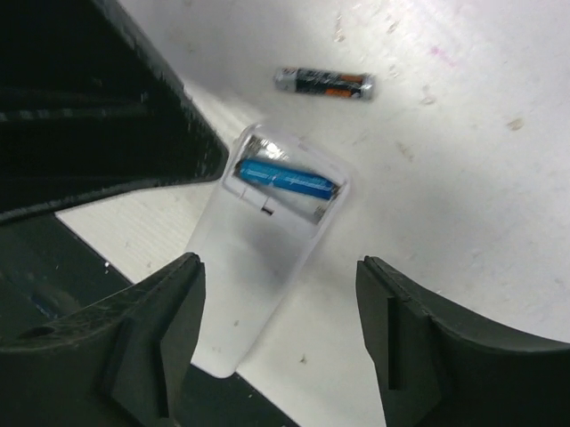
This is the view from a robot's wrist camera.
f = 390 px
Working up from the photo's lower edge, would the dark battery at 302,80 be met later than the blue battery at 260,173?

yes

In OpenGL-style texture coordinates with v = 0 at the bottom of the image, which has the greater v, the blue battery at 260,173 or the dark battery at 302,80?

the dark battery

